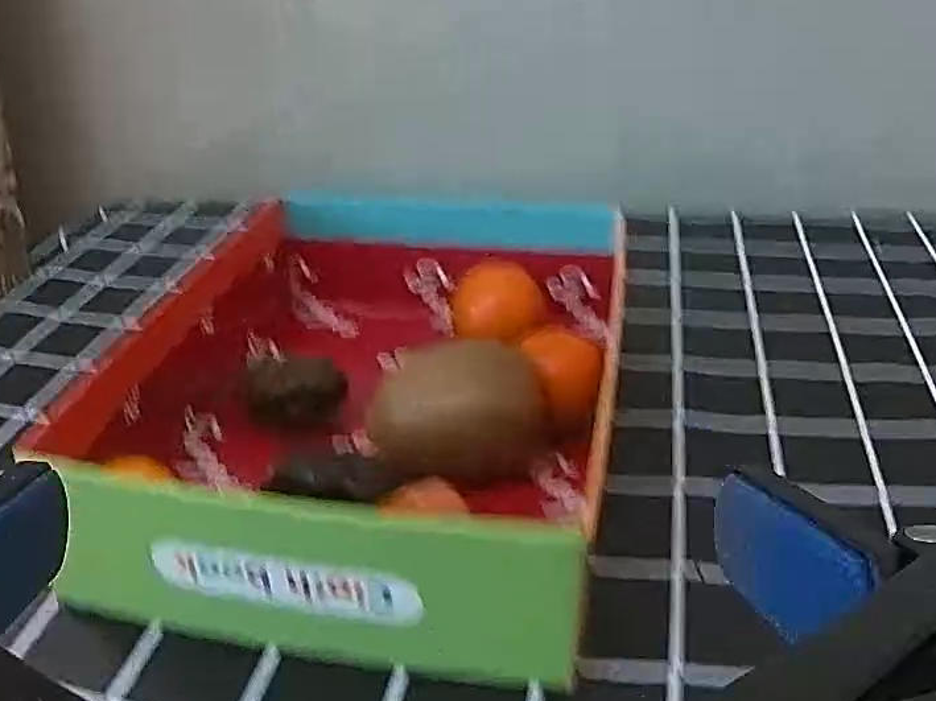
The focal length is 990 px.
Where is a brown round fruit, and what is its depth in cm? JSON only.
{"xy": [458, 411], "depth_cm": 33.6}
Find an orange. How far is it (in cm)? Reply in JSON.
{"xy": [502, 304], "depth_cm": 41.9}
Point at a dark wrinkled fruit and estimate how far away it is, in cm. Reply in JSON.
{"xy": [281, 387], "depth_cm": 39.1}
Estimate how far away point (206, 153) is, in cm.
71.5
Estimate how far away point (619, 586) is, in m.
0.300
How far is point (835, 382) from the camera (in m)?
0.407
